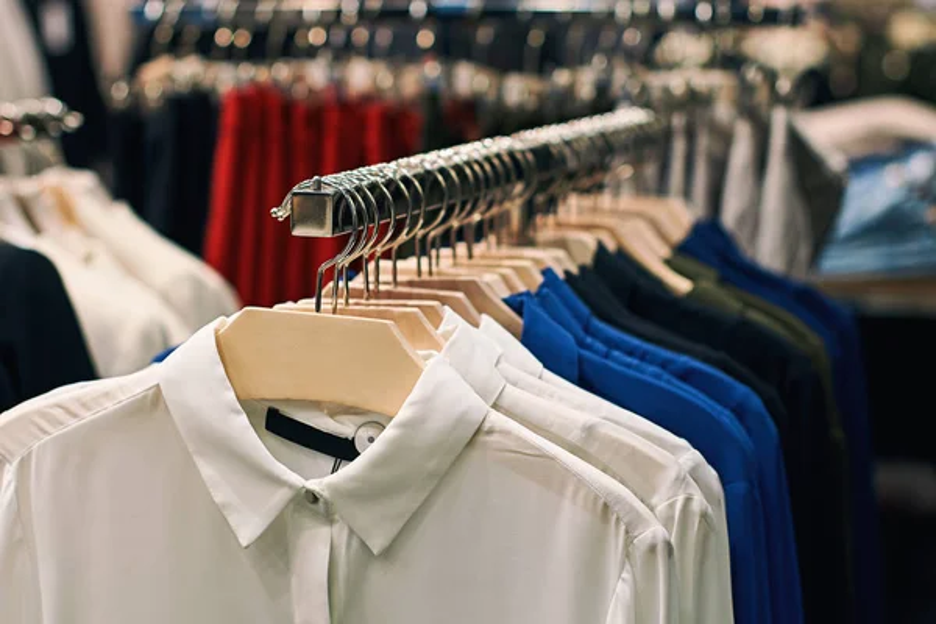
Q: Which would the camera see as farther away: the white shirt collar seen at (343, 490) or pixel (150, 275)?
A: pixel (150, 275)
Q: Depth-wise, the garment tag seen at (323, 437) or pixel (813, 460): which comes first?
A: garment tag seen at (323, 437)
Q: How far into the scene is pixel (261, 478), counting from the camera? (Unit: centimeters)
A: 108.1
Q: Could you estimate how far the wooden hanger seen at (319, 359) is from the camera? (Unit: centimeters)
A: 109.5
